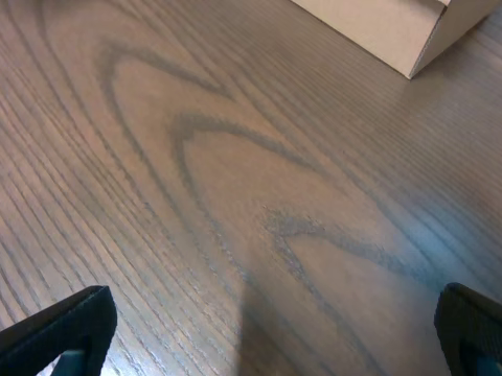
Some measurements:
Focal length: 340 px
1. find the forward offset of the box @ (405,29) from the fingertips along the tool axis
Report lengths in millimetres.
184mm
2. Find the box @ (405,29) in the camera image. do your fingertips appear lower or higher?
Lower
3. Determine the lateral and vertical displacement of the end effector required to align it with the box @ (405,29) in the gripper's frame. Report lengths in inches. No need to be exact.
Right: 4in / up: 3in
